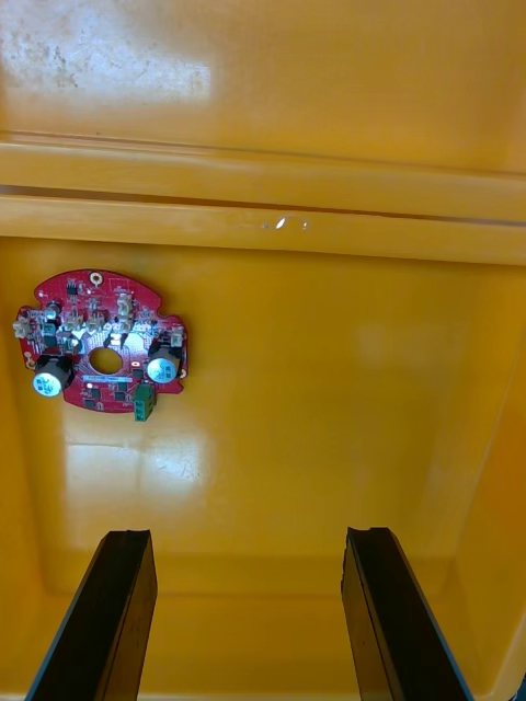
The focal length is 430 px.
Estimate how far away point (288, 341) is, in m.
0.246
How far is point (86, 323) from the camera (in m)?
0.227
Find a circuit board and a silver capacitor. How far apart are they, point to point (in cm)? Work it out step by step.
Circuit board: at (71, 318), depth ~ 22.6 cm
Silver capacitor: at (161, 366), depth ~ 22.3 cm
Difference across the image ~ 5.4 cm
Depth difference = 22.6 - 22.3 = 0.3 cm
Total distance = sqrt(difference across the image**2 + depth difference**2) = sqrt(5.4**2 + 0.3**2) = 5.4 cm
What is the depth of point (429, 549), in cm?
31.2
